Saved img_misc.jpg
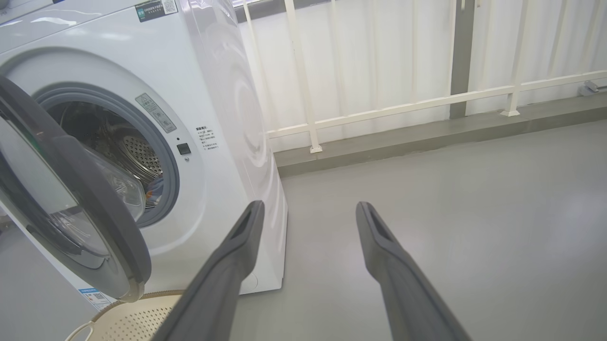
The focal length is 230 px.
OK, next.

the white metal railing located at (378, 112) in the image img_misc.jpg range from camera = 122.4 cm.
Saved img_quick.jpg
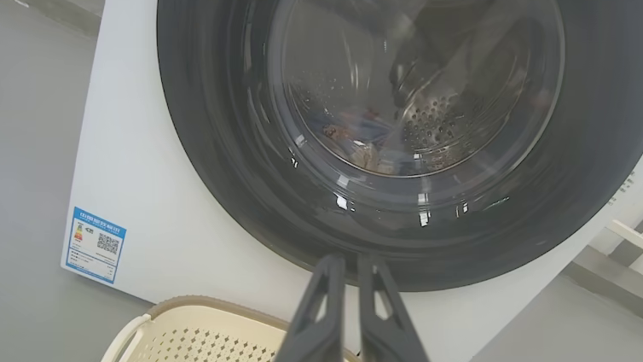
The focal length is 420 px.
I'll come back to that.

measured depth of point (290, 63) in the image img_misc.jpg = 114.6 cm.
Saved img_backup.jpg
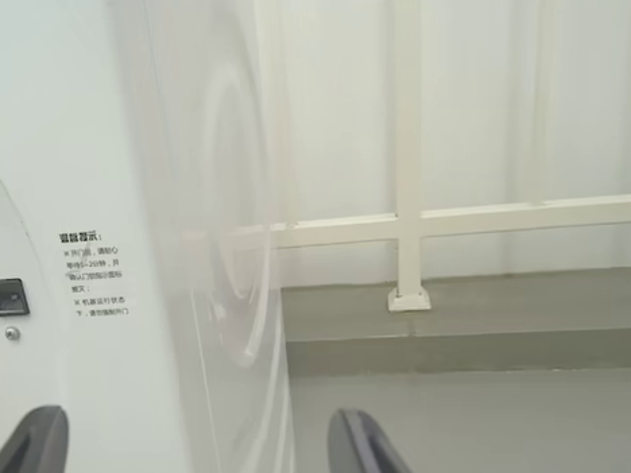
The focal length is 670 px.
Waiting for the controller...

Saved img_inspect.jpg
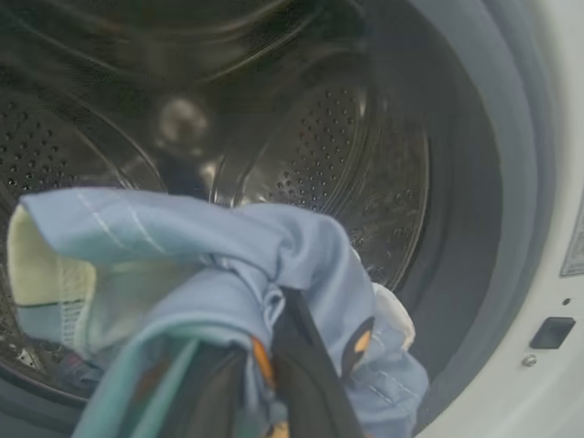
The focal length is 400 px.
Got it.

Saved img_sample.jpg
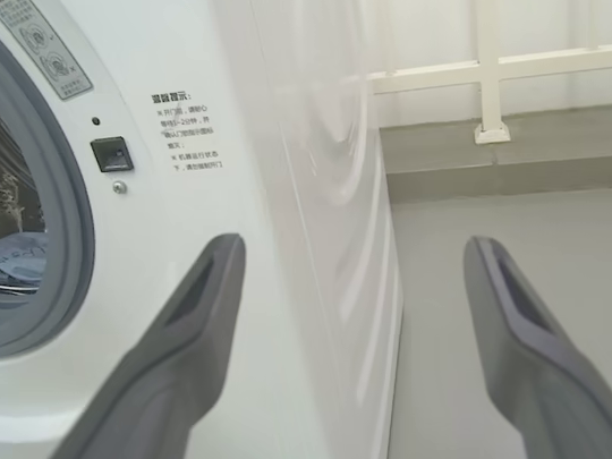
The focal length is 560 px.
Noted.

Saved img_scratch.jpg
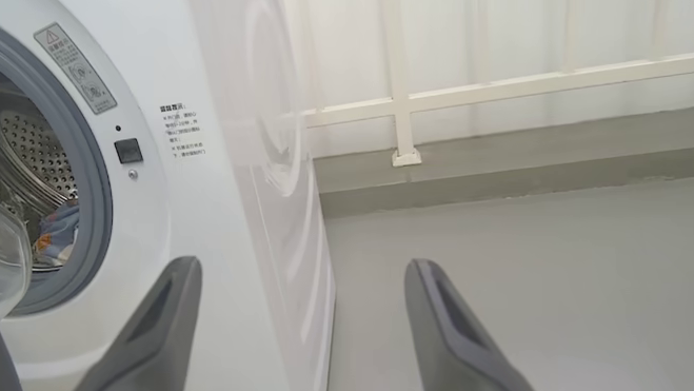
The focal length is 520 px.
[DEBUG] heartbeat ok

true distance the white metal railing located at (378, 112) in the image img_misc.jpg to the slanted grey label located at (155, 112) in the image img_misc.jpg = 106.2 cm.
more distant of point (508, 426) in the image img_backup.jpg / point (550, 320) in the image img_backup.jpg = Point (550, 320) in the image img_backup.jpg.
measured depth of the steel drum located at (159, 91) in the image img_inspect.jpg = 40.2 cm.
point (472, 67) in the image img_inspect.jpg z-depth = 13.6 cm.
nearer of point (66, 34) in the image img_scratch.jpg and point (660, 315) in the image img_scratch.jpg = Point (66, 34) in the image img_scratch.jpg.
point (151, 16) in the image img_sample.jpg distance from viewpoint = 26.7 cm.
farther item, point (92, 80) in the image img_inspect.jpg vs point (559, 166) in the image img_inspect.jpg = Point (92, 80) in the image img_inspect.jpg.
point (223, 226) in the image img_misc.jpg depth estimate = 52.7 cm.
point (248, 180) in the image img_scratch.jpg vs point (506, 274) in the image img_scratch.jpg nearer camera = Point (248, 180) in the image img_scratch.jpg.
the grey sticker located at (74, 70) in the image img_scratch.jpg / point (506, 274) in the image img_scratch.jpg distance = 79.1 cm.
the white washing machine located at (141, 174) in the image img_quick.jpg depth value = 49.8 cm.
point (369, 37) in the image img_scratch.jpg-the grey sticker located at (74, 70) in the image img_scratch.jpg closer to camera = The grey sticker located at (74, 70) in the image img_scratch.jpg.
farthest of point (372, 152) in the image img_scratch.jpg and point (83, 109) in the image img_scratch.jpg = Point (372, 152) in the image img_scratch.jpg.
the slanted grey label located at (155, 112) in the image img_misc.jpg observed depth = 43.2 cm.
